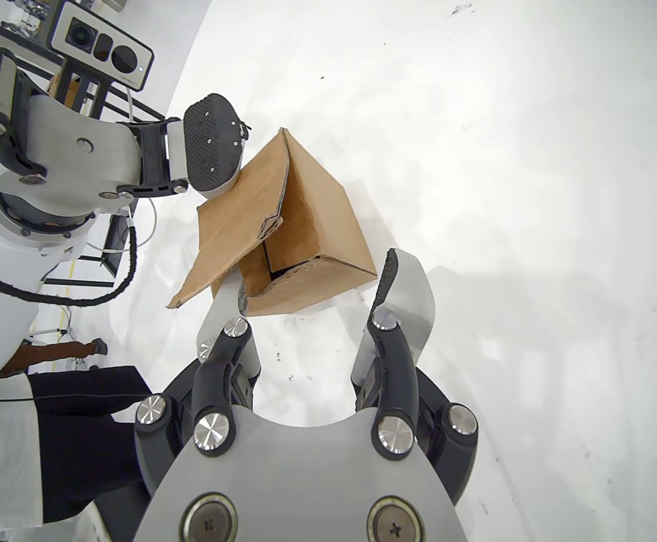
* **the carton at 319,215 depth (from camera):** 12.7 cm
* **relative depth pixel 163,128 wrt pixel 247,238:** 4.0 cm
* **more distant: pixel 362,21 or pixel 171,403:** pixel 362,21
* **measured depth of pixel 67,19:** 13.3 cm
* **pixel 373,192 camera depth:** 18.0 cm
